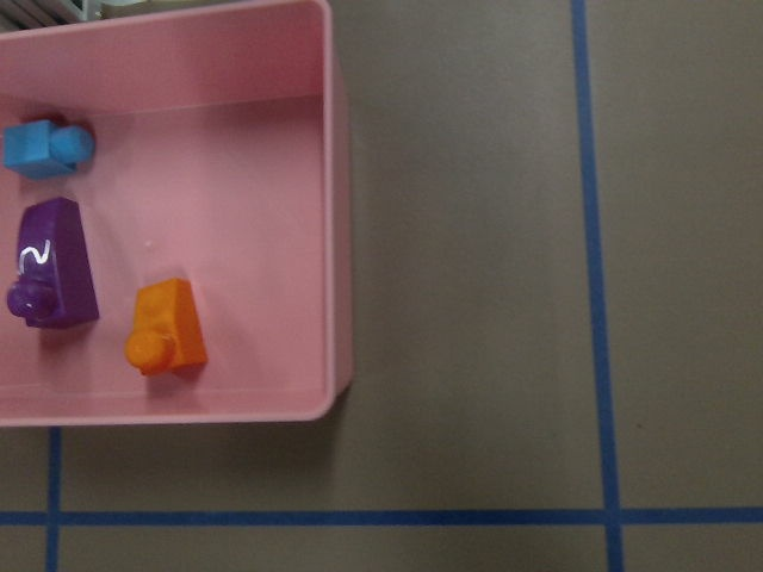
For this image, determine the depth of the orange block. Answer in a sentence.
It's about 35.4 cm away.
Tell me how wide the orange block is. Answer in a sentence.
It measures about 4.8 cm.
